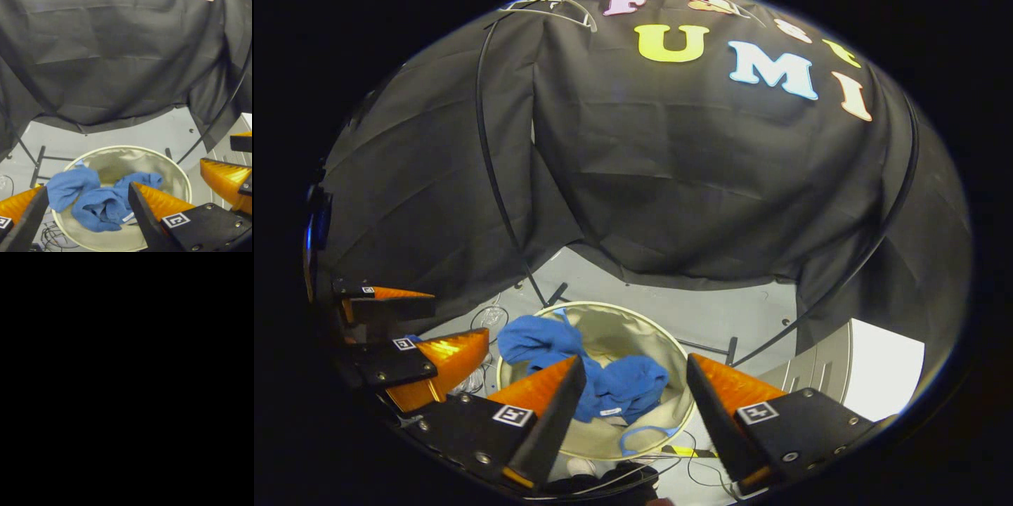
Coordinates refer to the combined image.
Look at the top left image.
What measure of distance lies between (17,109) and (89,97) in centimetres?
53.8

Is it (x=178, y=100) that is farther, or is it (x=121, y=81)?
(x=178, y=100)

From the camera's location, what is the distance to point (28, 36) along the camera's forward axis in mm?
589

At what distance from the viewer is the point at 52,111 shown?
105.3cm

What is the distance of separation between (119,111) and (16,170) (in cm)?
91.7

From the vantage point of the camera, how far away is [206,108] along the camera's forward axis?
1230 millimetres

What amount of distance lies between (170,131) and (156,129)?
4.74 inches

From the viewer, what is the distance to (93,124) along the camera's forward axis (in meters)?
1.137

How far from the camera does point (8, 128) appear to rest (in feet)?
2.896

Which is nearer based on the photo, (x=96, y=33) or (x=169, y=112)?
(x=96, y=33)

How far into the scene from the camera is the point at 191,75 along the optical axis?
0.951 metres

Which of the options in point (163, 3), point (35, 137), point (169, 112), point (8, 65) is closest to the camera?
point (163, 3)

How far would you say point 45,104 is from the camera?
0.991 meters

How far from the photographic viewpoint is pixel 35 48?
65.7cm

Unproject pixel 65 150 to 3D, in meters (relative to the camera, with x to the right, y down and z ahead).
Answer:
(-0.414, 0.203, 1.011)

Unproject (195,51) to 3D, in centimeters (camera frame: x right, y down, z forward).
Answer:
(47.3, -49.8, 81.1)

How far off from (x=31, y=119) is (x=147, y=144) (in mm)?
911

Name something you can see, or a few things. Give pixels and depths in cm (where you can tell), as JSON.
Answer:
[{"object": "round pale laundry hamper", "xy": [126, 149], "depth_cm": 52.5}, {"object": "blue knit garment", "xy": [92, 206]}]
